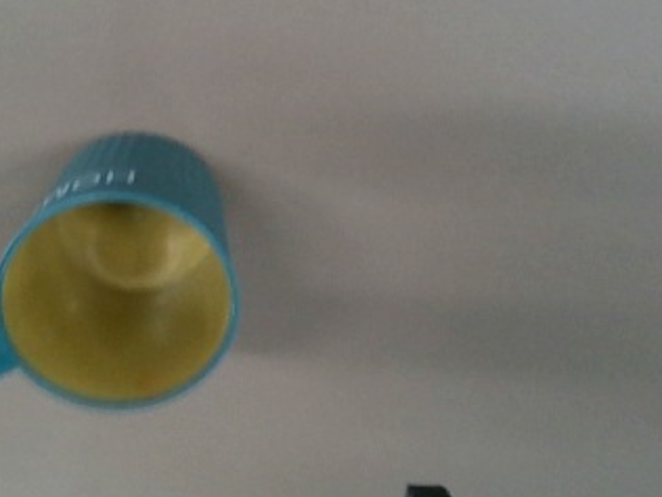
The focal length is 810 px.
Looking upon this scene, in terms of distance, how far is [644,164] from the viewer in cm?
37.3

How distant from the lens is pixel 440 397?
405 mm

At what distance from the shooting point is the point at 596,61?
1.160ft

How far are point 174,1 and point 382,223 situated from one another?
0.13 meters

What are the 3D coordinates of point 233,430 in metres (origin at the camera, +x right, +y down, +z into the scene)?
(-0.048, 0.089, 0.399)

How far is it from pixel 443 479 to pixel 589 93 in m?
0.20

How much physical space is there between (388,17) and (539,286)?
0.14 m

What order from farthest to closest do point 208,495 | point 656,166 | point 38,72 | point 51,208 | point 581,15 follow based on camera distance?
point 208,495
point 656,166
point 581,15
point 38,72
point 51,208

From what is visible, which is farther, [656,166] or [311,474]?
[311,474]

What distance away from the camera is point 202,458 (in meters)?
0.40

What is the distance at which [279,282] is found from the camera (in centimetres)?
37.3

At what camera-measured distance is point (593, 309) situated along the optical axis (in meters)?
0.40

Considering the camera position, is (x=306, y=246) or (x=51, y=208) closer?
(x=51, y=208)

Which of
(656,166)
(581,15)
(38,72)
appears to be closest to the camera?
(38,72)

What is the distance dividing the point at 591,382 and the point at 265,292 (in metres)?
0.17

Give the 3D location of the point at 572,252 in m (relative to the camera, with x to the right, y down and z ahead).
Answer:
(0.108, 0.001, 0.385)

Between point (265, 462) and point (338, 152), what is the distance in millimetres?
161

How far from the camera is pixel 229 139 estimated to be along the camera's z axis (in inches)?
13.61

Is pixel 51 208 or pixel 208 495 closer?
pixel 51 208

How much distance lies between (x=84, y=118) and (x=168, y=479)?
18.6 centimetres

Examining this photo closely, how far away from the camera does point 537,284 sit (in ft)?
1.27

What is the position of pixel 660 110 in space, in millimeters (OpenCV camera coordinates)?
(140, -60, 365)

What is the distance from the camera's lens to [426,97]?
0.35 metres
